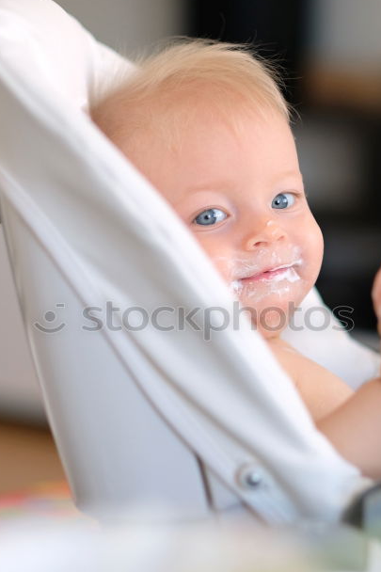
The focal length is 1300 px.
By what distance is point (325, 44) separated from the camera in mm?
3127

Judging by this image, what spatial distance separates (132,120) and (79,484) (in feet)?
1.00

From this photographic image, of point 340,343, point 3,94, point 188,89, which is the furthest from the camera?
point 340,343

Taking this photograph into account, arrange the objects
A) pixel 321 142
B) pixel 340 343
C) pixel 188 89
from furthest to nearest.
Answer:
pixel 321 142 → pixel 340 343 → pixel 188 89

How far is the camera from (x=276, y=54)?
2.69 m

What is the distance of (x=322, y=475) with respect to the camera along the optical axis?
0.88 m

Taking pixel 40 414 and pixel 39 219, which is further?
pixel 40 414

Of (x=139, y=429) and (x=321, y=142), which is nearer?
(x=139, y=429)

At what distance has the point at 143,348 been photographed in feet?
3.01

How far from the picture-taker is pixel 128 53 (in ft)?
4.65

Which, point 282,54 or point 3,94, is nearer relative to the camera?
point 3,94

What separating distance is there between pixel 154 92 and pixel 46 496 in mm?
1590

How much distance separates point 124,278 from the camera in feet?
3.00

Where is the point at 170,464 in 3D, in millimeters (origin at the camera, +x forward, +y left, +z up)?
(944, 14, -130)

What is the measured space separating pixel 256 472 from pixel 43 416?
2.18 metres

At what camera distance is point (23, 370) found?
10.0 ft

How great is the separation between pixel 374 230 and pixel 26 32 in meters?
1.70

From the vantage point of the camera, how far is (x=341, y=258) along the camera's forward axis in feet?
8.31

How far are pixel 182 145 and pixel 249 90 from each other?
0.25 ft

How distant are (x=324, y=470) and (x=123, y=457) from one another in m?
0.16

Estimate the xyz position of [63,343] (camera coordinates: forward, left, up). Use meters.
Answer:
(0.96, 0.09, -0.04)

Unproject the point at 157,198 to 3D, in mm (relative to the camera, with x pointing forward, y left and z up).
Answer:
(868, 22, 59)

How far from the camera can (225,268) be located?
1.03m
